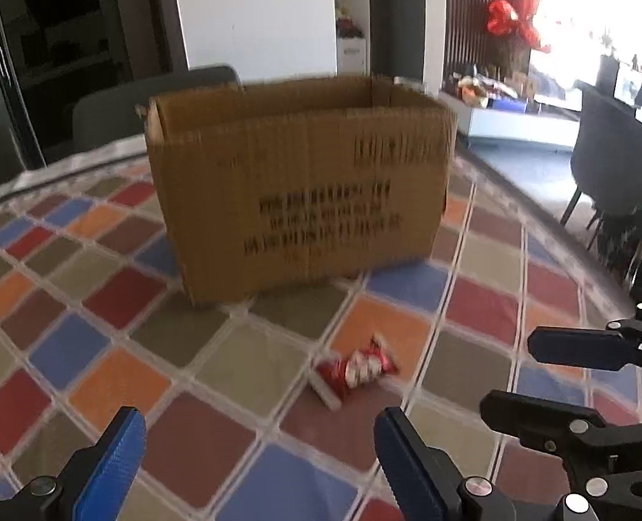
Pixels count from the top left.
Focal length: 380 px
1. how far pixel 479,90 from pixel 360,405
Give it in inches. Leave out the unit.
96.9
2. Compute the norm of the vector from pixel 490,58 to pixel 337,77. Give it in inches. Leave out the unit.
106.0
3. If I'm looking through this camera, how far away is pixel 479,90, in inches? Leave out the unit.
83.3
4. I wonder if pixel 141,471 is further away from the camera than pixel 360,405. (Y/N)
N
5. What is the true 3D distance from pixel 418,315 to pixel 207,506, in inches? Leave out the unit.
8.6
